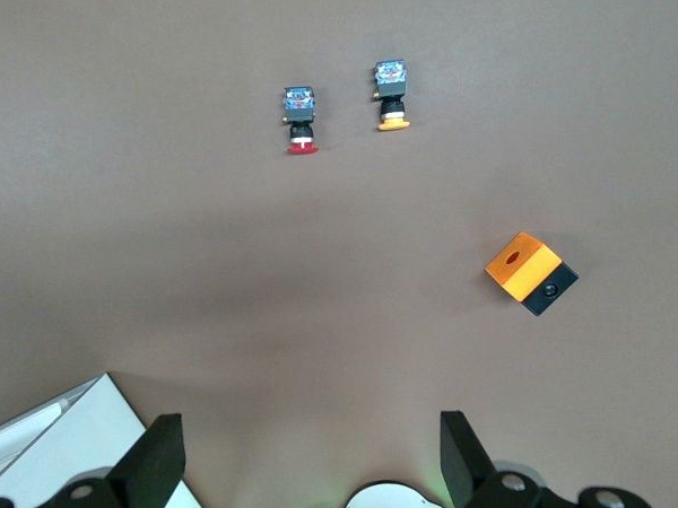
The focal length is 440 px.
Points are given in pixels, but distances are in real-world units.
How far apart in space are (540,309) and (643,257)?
18.9cm

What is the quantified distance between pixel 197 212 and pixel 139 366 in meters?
0.263

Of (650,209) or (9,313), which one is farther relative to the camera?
(9,313)

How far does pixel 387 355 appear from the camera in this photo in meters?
0.650

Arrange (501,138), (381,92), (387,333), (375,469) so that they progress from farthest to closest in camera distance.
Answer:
1. (375,469)
2. (387,333)
3. (501,138)
4. (381,92)

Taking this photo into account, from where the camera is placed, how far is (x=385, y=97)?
53.6 cm

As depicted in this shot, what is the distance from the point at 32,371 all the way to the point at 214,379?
28.6 cm

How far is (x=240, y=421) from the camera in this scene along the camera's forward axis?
2.255 feet

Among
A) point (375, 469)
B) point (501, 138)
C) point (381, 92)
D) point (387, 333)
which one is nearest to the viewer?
point (381, 92)

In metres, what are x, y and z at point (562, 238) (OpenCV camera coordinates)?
(0.306, -0.021, 0.595)

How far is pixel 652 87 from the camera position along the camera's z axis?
1.772ft

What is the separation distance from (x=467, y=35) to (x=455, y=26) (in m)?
0.017

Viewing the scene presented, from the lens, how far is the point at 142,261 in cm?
62.1

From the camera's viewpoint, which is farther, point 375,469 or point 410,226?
point 375,469

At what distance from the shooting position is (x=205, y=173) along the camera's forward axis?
58.5 cm

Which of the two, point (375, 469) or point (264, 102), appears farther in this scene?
point (375, 469)

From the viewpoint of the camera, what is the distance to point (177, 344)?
0.654 metres

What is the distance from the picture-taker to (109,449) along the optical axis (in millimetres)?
598

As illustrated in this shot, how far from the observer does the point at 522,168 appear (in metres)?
0.572

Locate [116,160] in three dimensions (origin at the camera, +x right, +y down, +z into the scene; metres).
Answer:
(-0.297, -0.125, 0.584)

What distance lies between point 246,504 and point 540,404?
1.675ft

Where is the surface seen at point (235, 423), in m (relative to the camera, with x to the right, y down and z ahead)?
(-0.164, 0.271, 0.689)

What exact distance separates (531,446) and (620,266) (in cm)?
31.3
